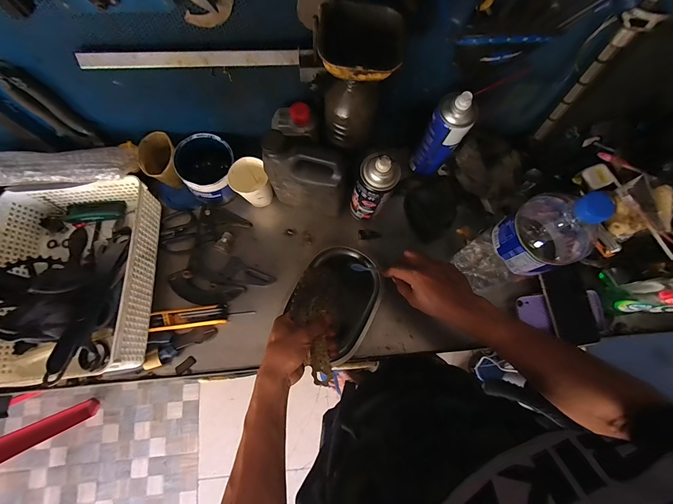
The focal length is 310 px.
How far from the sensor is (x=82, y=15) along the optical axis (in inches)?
13.50

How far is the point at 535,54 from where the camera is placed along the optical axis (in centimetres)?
48.0

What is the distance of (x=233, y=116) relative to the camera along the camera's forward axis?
1.751ft

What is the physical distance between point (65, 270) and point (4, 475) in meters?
1.370

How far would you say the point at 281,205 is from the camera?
634 mm

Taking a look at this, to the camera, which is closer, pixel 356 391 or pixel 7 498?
pixel 356 391

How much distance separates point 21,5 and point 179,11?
14.7cm

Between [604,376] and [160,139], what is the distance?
75.5 cm

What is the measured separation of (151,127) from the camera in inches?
21.04

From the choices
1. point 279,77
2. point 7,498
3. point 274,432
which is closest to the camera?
point 274,432

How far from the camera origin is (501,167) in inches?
23.81

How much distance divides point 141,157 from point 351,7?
0.430 meters

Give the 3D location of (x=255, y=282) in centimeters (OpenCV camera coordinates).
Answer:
(-15.4, 5.8, 58.2)

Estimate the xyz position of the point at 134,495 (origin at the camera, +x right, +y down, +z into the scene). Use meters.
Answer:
(-0.793, 0.958, 1.203)

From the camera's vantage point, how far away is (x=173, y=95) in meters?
0.470

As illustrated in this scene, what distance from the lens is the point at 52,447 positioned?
48.57 inches

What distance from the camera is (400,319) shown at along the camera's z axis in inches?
22.64

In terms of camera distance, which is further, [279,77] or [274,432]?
[279,77]

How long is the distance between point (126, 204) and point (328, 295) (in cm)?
43.3

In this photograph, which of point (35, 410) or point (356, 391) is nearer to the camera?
point (356, 391)

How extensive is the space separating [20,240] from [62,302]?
0.619ft

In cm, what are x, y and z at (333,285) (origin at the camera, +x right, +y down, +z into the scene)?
(-0.6, 6.2, 56.4)

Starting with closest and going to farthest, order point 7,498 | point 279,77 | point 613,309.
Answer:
point 279,77
point 613,309
point 7,498
